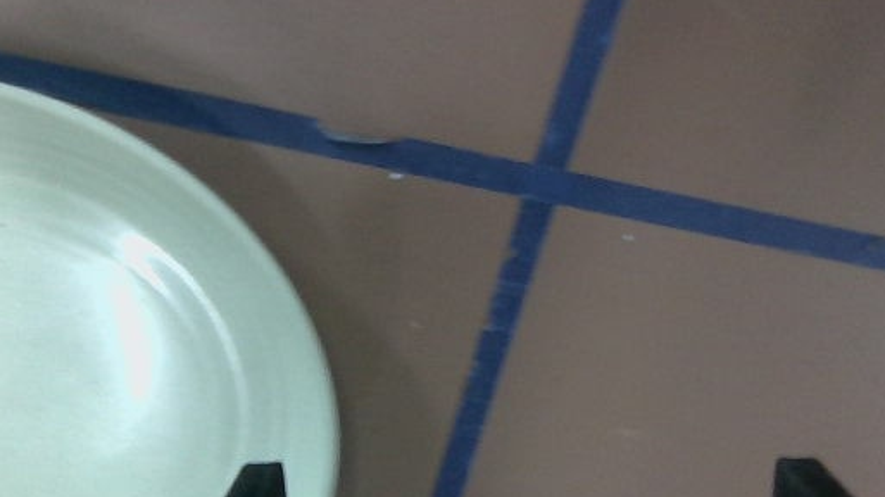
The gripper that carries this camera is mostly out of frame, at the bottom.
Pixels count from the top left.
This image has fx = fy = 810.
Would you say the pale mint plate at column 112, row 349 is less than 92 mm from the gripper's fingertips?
no
